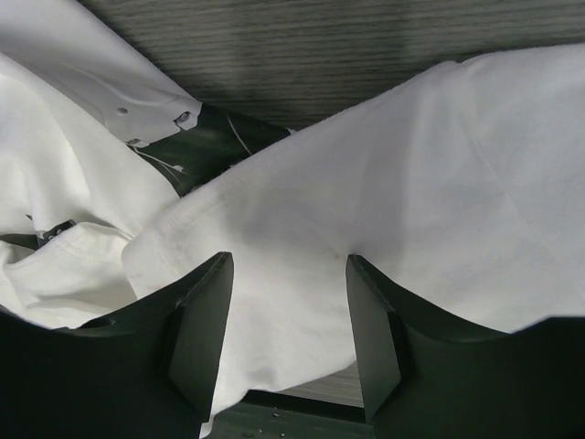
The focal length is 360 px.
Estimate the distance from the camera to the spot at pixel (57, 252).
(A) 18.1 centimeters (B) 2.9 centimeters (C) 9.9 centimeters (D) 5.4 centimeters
(A) 18.1 centimeters
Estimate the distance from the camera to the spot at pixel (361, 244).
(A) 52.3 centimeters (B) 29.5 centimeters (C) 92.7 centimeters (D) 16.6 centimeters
(D) 16.6 centimeters
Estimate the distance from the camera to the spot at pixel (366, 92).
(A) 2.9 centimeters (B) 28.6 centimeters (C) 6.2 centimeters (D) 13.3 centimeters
(D) 13.3 centimeters
